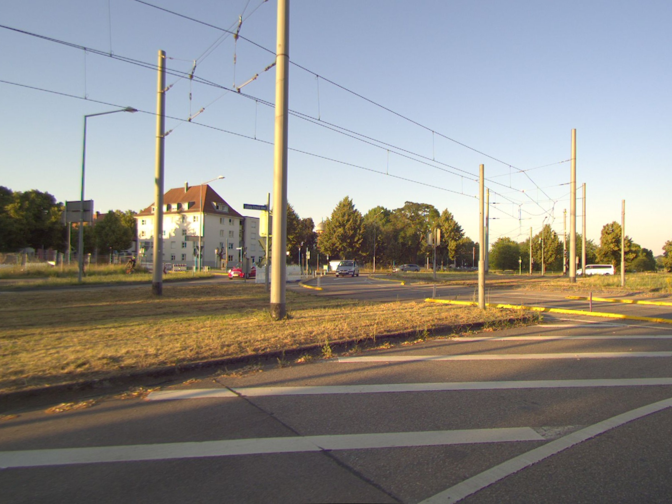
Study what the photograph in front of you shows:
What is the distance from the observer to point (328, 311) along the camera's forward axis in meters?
9.39

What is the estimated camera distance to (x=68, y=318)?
9.25 m

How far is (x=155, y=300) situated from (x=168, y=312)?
8.71 feet

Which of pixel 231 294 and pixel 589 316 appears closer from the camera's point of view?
pixel 589 316

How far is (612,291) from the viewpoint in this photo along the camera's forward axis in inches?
634

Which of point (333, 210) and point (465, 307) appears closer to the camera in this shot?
point (465, 307)

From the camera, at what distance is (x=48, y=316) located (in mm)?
9511

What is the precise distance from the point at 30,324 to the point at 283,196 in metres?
5.52

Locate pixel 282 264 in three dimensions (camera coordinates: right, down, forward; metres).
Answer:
(-1.17, 0.27, 9.05)

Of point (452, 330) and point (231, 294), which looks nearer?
point (452, 330)

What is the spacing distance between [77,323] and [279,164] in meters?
5.11

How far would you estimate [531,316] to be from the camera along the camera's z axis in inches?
364

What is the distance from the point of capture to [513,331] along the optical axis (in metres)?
7.68

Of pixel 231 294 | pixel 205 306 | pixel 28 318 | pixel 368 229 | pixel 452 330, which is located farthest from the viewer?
pixel 368 229

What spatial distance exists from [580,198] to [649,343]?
36846 mm

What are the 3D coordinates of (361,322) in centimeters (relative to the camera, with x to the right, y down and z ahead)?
(46, 118, 717)

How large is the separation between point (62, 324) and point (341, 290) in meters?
9.95

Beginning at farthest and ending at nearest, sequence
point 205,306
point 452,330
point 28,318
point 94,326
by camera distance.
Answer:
point 205,306 → point 28,318 → point 94,326 → point 452,330

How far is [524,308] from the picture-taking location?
31.6 ft

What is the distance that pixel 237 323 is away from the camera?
7.68m

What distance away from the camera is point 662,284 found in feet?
57.6

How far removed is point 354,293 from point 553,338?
29.6 feet

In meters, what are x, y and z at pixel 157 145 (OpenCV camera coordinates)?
(-6.48, -3.75, 15.41)
